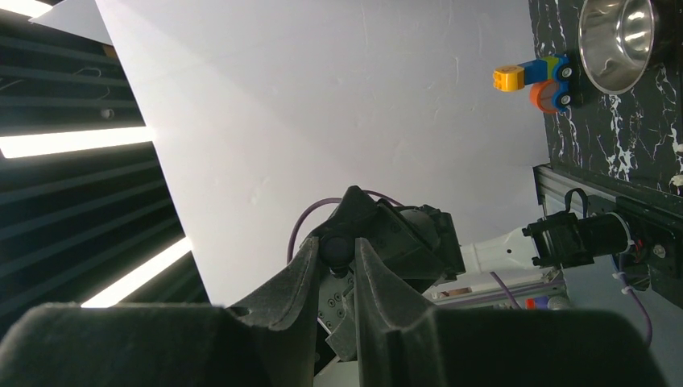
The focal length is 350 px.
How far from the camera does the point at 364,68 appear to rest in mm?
807

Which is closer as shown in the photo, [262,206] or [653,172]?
[653,172]

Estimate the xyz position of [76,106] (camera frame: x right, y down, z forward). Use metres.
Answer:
(-1.595, -0.542, 2.064)

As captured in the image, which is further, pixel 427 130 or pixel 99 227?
pixel 99 227

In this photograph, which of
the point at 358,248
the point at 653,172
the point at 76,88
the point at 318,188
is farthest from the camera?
the point at 76,88

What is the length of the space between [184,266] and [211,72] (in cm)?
215.8

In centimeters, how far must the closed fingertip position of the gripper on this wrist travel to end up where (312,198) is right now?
76.9

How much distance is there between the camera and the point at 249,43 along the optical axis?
2.691 feet

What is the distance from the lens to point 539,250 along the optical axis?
52.8 centimetres

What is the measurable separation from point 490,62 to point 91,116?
235.0cm

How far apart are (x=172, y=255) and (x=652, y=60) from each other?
259.6 cm

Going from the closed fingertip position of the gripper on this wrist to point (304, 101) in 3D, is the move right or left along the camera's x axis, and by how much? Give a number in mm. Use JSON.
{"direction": "left", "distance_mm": 90}

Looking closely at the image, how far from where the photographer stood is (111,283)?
2077 mm

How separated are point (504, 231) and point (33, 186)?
222.9 centimetres

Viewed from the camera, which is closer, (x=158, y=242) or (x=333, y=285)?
(x=333, y=285)

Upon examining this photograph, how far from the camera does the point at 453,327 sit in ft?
0.105

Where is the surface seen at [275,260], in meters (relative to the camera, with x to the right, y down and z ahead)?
(-0.188, 0.179, 0.980)

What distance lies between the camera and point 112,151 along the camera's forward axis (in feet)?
7.319

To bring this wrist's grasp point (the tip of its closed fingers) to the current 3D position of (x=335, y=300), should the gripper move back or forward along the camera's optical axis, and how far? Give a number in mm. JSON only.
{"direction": "forward", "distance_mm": 108}

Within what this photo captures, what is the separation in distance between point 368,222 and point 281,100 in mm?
685

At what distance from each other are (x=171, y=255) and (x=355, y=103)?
2.079m

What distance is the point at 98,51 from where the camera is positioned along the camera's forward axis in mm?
2213

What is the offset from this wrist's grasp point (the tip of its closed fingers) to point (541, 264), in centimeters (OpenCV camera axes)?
(30.3, 8.1, 37.3)

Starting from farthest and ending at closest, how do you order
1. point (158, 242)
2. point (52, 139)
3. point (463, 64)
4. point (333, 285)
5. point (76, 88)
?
point (158, 242), point (76, 88), point (52, 139), point (463, 64), point (333, 285)

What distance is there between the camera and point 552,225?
1.727 feet

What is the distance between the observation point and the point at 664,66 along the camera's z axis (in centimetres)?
40.0

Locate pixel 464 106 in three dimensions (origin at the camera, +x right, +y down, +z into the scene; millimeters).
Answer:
(284, -211, 806)
